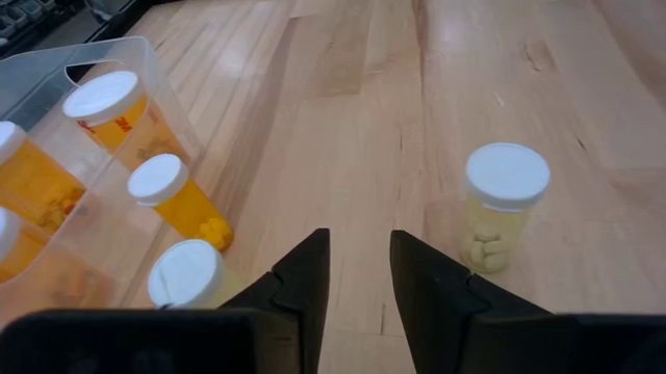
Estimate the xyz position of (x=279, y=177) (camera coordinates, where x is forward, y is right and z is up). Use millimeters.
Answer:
(224, -37, 9)

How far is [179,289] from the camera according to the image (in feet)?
0.38

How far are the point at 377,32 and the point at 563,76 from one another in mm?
164

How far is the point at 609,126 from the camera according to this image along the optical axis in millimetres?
192

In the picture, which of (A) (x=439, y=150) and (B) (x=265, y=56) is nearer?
(A) (x=439, y=150)

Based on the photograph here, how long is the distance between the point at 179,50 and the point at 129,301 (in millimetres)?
305

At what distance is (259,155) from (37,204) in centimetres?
14.1

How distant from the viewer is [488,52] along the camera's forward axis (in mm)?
260

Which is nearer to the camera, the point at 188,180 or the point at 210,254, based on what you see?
the point at 210,254

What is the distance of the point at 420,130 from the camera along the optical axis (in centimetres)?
22.3

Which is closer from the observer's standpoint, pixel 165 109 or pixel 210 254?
pixel 210 254

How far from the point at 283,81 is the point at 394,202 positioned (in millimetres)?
167

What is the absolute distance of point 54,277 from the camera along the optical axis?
0.567ft

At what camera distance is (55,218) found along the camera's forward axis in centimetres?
21.9

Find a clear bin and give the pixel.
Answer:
[99, 57]

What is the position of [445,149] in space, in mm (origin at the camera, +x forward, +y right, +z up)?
(208, 68, 26)

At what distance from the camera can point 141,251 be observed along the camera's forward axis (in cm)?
20.8

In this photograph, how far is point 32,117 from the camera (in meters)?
0.34
